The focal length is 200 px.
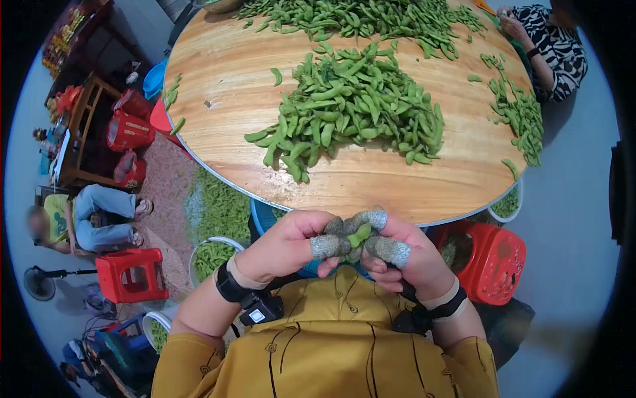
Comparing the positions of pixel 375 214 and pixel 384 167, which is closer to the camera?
pixel 375 214

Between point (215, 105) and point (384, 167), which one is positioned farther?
point (215, 105)

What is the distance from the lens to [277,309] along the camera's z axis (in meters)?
0.218

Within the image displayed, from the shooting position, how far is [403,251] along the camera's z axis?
18.1 centimetres

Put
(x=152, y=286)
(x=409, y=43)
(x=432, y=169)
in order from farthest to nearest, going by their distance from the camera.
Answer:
(x=152, y=286), (x=409, y=43), (x=432, y=169)

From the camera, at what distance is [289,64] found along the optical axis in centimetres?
33.1

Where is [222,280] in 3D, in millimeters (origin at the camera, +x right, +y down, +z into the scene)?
(-117, 110, 223)

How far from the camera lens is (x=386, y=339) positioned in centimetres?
18.8

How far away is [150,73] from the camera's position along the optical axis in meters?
1.071

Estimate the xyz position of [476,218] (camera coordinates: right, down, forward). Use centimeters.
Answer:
(104.1, 16.2, 101.1)

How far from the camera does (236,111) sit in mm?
328

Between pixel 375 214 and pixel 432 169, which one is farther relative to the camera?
pixel 432 169

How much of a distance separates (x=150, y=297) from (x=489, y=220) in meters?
2.395

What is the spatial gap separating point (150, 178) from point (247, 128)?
4.883ft

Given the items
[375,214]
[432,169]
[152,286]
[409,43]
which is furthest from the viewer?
[152,286]

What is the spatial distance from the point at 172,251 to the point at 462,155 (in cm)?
157.9

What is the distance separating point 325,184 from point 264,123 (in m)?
0.145

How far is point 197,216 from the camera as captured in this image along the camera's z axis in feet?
3.679

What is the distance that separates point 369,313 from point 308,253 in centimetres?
16.4

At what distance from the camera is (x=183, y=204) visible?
1.155 m

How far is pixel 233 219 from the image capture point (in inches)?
41.73

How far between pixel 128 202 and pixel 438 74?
185.6cm

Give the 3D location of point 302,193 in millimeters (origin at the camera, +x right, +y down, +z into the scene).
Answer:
(-18, 0, 297)
